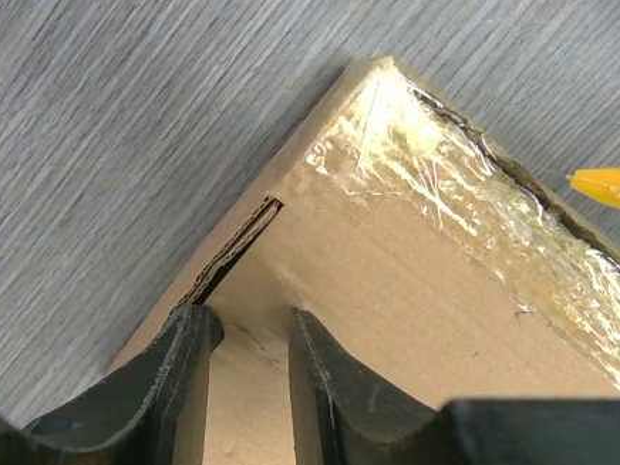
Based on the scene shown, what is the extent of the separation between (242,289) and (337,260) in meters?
0.026

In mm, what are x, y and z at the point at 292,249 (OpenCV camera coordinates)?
(-5, 4, 143)

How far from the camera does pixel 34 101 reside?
0.157 meters

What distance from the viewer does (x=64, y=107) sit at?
6.22 inches

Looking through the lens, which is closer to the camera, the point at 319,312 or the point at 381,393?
the point at 381,393

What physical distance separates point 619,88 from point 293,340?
0.420 ft

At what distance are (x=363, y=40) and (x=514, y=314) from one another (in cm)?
8.7

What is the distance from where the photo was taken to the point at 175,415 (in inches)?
3.10

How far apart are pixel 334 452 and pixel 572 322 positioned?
0.374 feet

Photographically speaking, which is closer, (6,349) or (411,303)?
(411,303)

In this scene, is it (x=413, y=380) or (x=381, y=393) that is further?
(x=413, y=380)

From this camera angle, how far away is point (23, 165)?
0.161 meters

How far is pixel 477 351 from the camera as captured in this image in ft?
0.514

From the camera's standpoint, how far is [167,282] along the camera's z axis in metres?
0.175

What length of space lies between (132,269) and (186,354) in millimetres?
78

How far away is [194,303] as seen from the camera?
0.477 feet

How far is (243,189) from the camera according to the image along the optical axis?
170 millimetres

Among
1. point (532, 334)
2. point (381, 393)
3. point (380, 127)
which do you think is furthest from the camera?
point (532, 334)

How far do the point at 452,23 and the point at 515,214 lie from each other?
0.196ft

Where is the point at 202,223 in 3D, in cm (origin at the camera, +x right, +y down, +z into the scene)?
(-3.3, -0.3, 17.1)

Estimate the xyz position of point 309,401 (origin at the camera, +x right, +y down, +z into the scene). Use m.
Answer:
(0.000, 0.028, 0.091)

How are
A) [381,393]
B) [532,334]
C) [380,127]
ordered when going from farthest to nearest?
1. [532,334]
2. [380,127]
3. [381,393]

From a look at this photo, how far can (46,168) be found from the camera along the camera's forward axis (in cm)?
16.2
